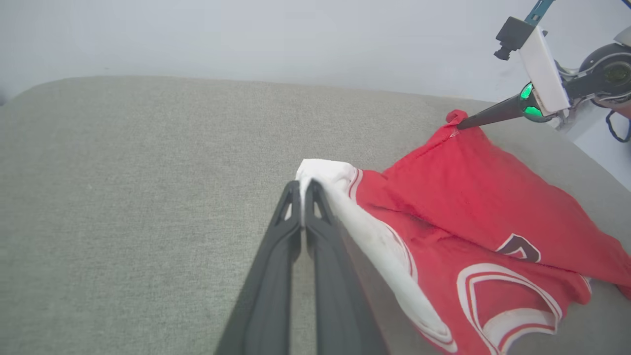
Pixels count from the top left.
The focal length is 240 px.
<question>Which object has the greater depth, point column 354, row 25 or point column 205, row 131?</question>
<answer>point column 354, row 25</answer>
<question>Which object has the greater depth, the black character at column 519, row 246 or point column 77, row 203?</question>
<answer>black character at column 519, row 246</answer>
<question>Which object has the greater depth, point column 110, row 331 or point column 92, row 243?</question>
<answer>point column 92, row 243</answer>
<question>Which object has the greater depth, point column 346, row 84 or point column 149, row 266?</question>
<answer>point column 346, row 84</answer>
